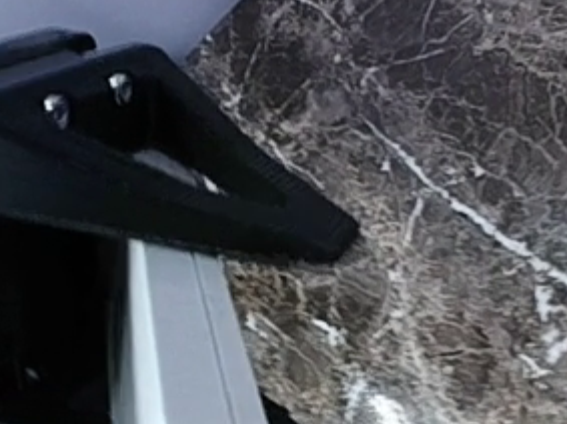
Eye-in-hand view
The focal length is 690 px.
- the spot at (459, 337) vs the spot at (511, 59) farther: spot at (511, 59)
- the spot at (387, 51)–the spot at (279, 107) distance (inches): 4.1
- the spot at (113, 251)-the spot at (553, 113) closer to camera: spot at (113, 251)
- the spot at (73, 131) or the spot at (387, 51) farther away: spot at (387, 51)
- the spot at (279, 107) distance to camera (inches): 22.1
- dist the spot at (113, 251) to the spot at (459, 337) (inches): 10.4
